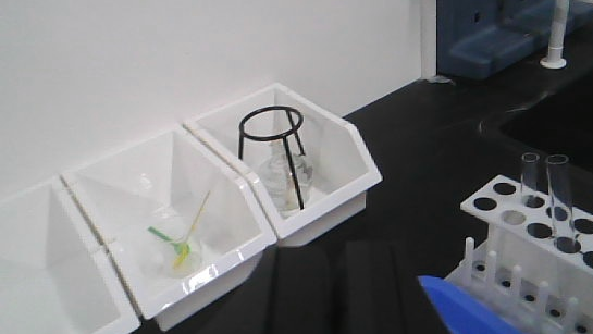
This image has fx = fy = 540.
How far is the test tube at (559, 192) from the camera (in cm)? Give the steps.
Actual size ~ 9.2 cm
Endpoints: (555, 154), (567, 252)
Apparent size = sqrt((567 - 555)**2 + (252 - 154)**2) = 99 px
Depth = focal length * actual size / apparent size = 540 * 9.2 / 99 = 50.2 cm
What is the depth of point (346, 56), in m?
0.88
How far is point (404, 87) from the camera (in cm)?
100.3
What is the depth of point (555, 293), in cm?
51.1
